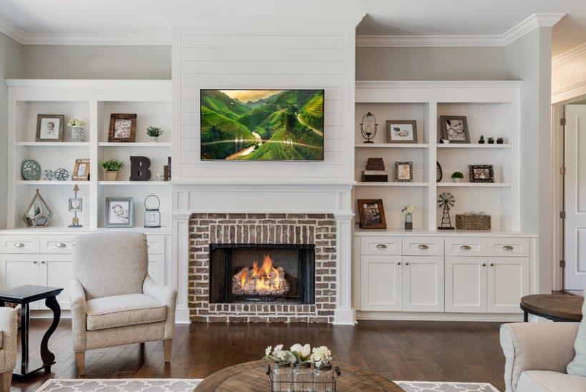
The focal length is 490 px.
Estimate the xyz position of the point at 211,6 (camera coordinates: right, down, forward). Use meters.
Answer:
(-0.72, -1.67, 4.29)

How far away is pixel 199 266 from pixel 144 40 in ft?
8.16

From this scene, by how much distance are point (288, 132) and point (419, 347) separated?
7.14 ft

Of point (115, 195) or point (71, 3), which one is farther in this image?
point (115, 195)

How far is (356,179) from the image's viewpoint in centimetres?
529

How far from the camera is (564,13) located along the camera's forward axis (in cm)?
460

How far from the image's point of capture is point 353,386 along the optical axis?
2.14m

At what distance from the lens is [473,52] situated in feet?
17.6

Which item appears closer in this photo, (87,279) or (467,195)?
(87,279)

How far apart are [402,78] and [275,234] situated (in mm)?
2192

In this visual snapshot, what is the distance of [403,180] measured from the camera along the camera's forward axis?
5247mm

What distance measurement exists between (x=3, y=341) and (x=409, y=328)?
3367 millimetres

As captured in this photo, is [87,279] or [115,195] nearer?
[87,279]

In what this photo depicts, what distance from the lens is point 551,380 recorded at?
2153mm

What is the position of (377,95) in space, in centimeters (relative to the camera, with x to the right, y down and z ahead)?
(85, -103, 505)

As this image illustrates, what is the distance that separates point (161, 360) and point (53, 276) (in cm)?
180

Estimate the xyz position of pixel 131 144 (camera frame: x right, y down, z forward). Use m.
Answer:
(-1.61, -0.52, 4.80)

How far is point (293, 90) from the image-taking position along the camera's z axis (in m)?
4.61

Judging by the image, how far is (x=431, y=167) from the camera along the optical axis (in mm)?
5109

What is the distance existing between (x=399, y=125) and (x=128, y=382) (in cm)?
360

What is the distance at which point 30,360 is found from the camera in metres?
3.54
